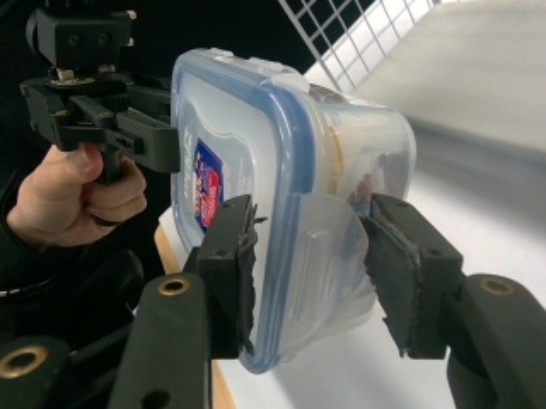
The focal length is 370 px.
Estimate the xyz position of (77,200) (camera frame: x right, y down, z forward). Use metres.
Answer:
(-0.139, -0.003, 0.266)

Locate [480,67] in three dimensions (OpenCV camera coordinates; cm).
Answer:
(17.3, -11.5, 30.4)

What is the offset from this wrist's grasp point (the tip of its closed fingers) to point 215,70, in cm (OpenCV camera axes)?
(-3.3, -6.0, 3.5)

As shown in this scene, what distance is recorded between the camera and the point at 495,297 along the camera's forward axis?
6.5cm

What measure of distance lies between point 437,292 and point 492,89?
0.893ft

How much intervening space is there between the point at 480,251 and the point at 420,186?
2.90 inches

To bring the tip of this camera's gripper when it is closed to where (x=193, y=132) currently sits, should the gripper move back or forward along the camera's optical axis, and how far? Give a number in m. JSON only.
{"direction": "forward", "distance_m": 0.063}

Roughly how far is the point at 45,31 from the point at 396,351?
0.933ft

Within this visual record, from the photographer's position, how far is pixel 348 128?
98 millimetres

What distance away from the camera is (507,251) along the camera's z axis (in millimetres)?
220

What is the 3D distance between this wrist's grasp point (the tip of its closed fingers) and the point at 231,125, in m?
0.048

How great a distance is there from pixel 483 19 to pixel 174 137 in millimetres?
319

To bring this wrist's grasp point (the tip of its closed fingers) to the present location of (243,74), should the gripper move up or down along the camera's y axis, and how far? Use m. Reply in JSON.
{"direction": "up", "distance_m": 0.050}

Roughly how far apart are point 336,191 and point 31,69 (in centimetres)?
115.5

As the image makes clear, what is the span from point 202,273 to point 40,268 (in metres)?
0.310

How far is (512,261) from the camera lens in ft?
0.705

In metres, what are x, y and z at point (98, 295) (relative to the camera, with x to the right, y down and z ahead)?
(-0.223, 0.117, 0.476)

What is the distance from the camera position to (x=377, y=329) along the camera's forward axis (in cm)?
24.1

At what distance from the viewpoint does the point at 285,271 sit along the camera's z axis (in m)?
0.097

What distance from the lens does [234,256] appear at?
7.2cm

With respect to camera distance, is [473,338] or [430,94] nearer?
[473,338]

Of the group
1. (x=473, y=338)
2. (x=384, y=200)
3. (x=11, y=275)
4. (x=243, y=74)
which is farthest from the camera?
(x=11, y=275)

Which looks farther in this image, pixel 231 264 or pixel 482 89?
pixel 482 89

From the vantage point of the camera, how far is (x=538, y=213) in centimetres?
22.1

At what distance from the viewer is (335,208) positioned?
0.096 meters

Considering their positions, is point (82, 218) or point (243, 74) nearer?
point (243, 74)

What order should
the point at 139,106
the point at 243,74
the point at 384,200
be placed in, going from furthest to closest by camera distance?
the point at 139,106
the point at 243,74
the point at 384,200
